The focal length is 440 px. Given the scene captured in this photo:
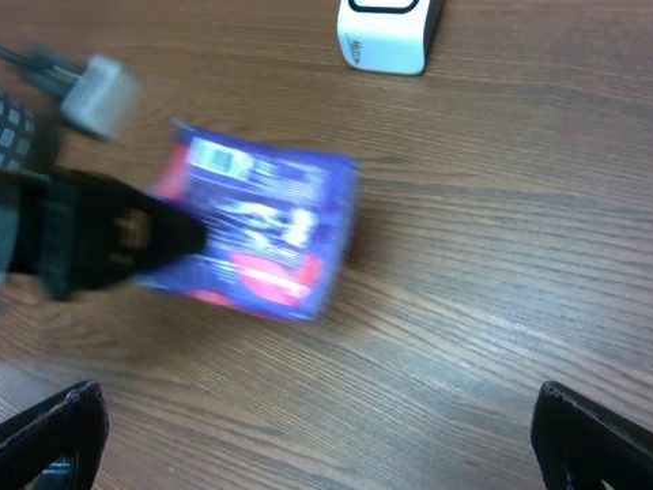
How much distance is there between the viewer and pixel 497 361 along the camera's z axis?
36.3 cm

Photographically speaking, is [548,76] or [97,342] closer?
[548,76]

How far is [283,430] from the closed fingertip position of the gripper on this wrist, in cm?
33.9

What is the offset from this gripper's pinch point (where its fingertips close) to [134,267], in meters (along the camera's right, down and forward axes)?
(-0.112, -0.021, 0.164)

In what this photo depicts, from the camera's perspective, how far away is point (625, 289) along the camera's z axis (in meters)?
0.348

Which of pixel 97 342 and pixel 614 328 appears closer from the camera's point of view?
pixel 614 328

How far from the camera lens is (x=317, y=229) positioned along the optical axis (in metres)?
0.298

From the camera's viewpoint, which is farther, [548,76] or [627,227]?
[548,76]

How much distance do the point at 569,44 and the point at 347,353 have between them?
0.356 m

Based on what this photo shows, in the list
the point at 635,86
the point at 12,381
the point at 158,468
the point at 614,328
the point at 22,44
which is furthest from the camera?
the point at 22,44

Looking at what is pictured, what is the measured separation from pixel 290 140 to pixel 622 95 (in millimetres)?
315

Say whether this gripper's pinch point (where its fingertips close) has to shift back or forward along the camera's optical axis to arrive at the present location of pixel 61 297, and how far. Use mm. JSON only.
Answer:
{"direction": "forward", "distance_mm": 134}

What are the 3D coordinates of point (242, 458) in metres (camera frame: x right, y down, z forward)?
(-0.078, 0.199, 0.409)

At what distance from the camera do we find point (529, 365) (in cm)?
35.4

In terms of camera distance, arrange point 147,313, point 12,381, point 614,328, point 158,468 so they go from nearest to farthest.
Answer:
point 614,328 < point 158,468 < point 147,313 < point 12,381

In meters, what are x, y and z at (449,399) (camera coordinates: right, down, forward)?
(0.101, 0.127, 0.366)

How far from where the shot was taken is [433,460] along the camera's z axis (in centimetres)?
35.8

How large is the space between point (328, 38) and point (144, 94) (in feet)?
0.855

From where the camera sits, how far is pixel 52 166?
60.6 cm

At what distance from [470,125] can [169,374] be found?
1.291 ft

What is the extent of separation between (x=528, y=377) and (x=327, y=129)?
0.306 meters

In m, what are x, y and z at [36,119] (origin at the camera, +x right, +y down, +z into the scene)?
(-0.393, -0.170, 0.582)

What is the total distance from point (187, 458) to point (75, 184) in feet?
1.020

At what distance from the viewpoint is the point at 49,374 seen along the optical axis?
50.8 cm

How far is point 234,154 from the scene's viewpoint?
0.308m

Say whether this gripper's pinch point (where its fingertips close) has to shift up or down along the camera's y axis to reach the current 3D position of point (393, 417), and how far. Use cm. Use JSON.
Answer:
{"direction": "down", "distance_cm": 11.2}

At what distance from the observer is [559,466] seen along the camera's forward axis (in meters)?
0.086
